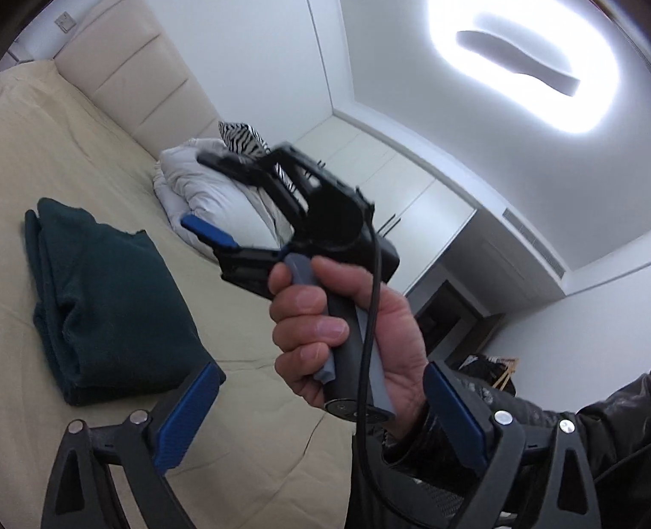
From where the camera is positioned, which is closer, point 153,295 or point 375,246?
point 375,246

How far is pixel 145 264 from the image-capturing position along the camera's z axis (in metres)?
0.278

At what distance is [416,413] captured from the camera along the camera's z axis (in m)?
0.144

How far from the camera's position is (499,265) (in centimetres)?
258.3

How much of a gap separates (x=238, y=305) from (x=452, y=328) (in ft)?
13.336

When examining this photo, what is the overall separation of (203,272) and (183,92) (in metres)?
1.548

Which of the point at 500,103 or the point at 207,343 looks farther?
the point at 500,103

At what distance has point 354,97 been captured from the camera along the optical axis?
277.4 centimetres

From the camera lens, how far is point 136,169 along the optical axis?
868 mm

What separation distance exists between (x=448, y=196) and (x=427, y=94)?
1.064 m

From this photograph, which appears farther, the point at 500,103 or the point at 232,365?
the point at 500,103

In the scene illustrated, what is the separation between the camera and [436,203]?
234.8 cm

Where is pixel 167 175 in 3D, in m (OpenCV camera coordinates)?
(-0.589, -0.348, 0.818)

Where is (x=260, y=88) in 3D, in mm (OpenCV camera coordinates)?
(-567, -1595, 1908)

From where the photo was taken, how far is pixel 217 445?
0.188 metres

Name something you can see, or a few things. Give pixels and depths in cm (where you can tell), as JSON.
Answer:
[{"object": "folded dark-green garment", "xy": [101, 298], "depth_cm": 18.9}, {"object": "cream-sheeted bed", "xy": [42, 170]}, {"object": "white duvet", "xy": [210, 201], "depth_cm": 74.4}]

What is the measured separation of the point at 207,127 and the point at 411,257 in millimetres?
1999

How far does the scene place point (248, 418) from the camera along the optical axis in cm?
27.6
